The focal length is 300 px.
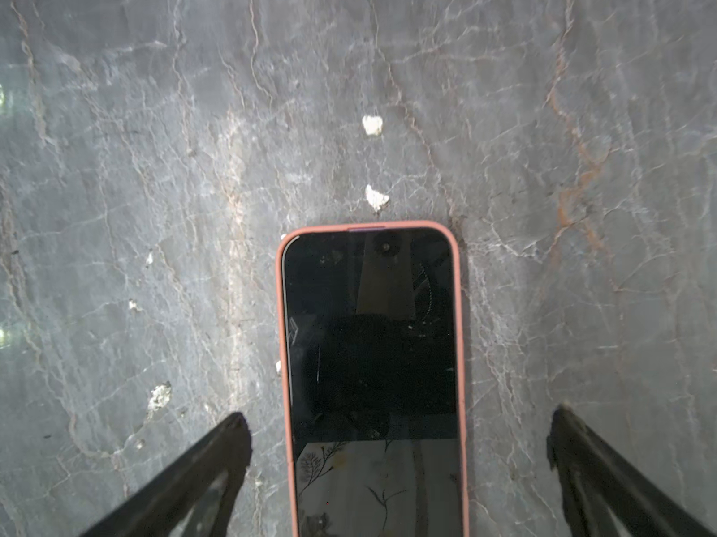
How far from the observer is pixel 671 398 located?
127 mm

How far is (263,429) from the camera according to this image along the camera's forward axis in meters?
0.143

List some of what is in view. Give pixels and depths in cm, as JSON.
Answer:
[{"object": "table", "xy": [143, 186], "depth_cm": 14.0}, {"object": "salmon-pink phone case", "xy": [285, 372], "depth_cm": 13.1}]

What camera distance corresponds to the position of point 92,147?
0.460 ft

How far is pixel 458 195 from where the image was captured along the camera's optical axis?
129mm

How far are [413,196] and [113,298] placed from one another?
13.4 cm

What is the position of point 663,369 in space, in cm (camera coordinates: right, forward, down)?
(14.3, 12.6, 4.5)

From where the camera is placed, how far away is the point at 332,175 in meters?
0.133

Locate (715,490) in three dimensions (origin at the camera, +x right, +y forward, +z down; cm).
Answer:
(17.2, 12.8, 10.1)

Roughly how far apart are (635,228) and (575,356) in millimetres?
62

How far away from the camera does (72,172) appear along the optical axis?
14.2cm

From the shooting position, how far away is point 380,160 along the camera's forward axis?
131 mm

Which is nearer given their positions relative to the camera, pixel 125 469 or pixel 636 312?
pixel 636 312

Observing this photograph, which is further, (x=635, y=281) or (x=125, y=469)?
(x=125, y=469)

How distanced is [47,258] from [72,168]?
0.120 feet

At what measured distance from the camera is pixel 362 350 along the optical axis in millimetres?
128

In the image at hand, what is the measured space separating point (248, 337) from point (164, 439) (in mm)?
54
